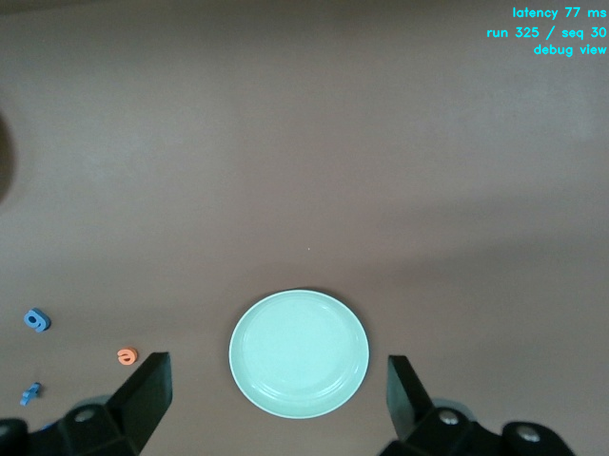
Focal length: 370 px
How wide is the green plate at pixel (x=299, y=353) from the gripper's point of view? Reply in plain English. My estimate is 20.1 cm.
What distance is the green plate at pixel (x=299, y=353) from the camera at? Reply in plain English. The camera is 54.4 cm from the green plate at pixel (x=299, y=353).
